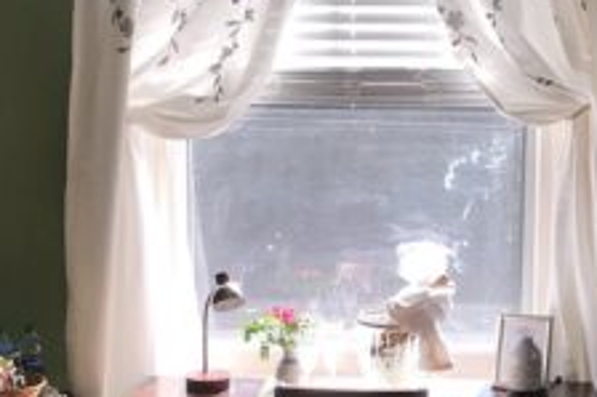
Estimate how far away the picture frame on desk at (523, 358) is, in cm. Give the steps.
Endpoints: (523, 314), (523, 393)
True span ≈ 19.1 cm
Apparent span = 393 - 314 = 79 px
Focal length ≈ 1280 px
Distance = focal length × true span / apparent span = 1280 × 19.1 / 79 = 309.5 cm
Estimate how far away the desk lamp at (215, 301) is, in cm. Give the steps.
Endpoints: (228, 273), (199, 396)
True span ≈ 31.1 cm
Apparent span = √((228 - 199)² + (396 - 273)²) = 126 px
Distance = focal length × true span / apparent span = 1280 × 31.1 / 126 = 315.9 cm
